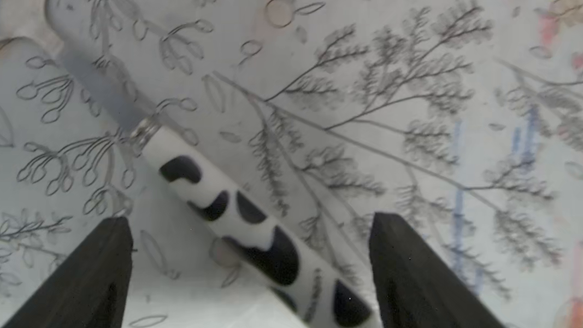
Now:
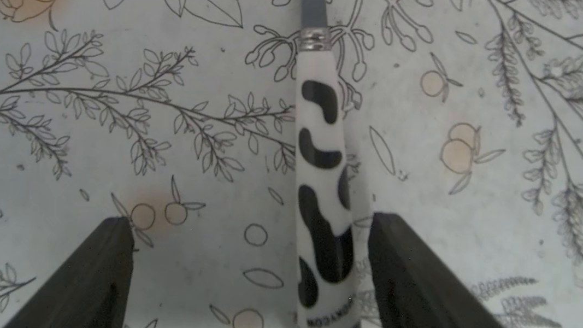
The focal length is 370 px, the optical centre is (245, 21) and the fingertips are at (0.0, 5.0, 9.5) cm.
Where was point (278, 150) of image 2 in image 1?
[53, 261]
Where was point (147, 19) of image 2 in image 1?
out of view
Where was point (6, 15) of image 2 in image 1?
out of view
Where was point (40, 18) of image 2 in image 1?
out of view
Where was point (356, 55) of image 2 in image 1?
[125, 163]
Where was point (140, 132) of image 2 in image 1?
out of view
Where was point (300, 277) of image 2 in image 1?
out of view
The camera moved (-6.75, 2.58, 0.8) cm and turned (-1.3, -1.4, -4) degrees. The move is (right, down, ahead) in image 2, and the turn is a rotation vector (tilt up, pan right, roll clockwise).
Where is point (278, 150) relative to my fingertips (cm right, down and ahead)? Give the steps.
Match in image 1: (53, 261)
Lens distortion: small
With the camera's turn undone = (53, 261) rotated by (1.3, 1.4, 4) degrees = (51, 233)
Shift in x = 51 - 278 = -227 px
Pixels from centre = 51 - 245 = -194 px
Depth = (focal length × move right - pixels from centre × move ahead) / shift = (370 × (-6.75) - (-194) × 0.8) / (-227) = (-2497.5 - (-155.2)) / (-227) = -2342.3 / (-227) = 10.3 cm
Right of the camera ≈ 0.9 cm
Down from the camera ≈ 3.4 cm
From the fingertips = (right, down, depth) - fingertips = (0.9, 3.4, 10.3) - (0.0, 5.0, 9.5) = (0.9, -1.6, 0.8) cm
Between the fingers? maybe
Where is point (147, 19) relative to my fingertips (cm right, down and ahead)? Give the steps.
Match in image 1: out of view, so can't triangulate
Estimated depth ≈ 10.3 cm
Right of the camera = (x - centre x) × depth / focal length = (147 - 245) × 10.3 / 370 = -2.7 cm
Down from the camera = (y - centre y) × depth / focal length = (19 - 21) × 10.3 / 370 = -0.1 cm
From the fingertips = (right, down, depth) - fingertips = (-2.7, -0.1, 10.3) - (0.0, 5.0, 9.5) = (-2.7, -5.1, 0.8) cm
Between the fingers? no
